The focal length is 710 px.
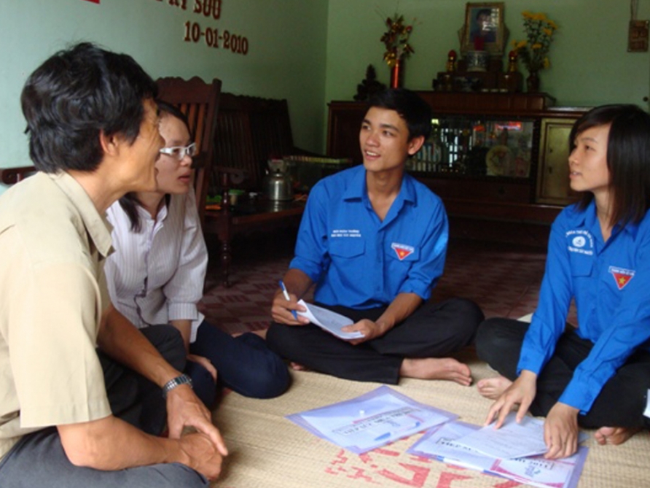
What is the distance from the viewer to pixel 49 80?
3.81 feet

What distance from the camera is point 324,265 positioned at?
2.62 meters

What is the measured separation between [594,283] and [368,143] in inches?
33.9

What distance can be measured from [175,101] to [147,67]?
47 centimetres

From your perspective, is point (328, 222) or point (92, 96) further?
point (328, 222)

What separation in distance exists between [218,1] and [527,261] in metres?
2.86

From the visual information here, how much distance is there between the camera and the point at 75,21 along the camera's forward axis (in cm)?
349

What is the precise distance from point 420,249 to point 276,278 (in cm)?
187

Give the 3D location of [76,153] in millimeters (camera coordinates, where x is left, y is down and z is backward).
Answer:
(412, -150, -1172)

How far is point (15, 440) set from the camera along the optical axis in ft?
4.09

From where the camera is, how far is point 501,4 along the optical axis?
20.1 ft

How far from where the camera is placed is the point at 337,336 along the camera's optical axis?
223 cm

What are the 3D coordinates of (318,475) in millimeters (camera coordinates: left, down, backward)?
(14, 535, -1645)

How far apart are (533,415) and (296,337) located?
0.76 m

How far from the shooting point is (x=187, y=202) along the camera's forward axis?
82.2 inches

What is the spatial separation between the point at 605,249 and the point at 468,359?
2.59 ft

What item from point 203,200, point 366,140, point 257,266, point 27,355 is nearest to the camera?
point 27,355

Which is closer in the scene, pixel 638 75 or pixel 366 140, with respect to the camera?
pixel 366 140

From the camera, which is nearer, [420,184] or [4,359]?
[4,359]

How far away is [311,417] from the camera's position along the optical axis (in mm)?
1949

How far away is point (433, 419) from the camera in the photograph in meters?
1.98

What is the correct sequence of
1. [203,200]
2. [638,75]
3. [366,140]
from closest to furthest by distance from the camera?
[366,140], [203,200], [638,75]

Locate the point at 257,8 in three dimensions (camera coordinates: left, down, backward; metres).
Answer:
(0.50, -1.74, -5.28)
